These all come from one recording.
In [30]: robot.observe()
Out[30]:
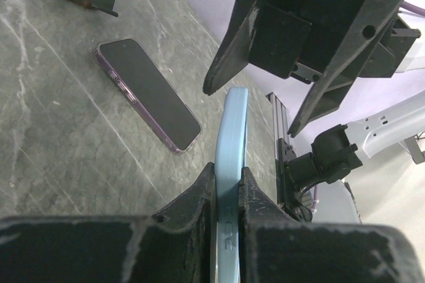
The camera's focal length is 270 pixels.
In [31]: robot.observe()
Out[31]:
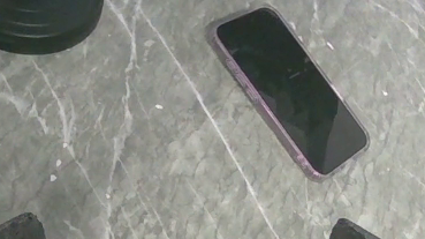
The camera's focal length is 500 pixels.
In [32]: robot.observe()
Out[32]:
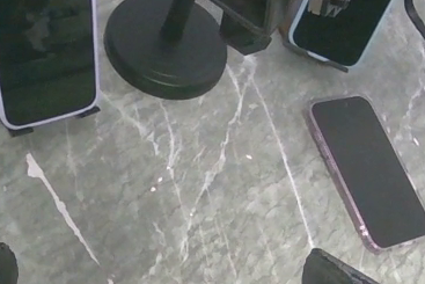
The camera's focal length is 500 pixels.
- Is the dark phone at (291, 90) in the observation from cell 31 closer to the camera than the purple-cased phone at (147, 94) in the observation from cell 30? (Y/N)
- N.
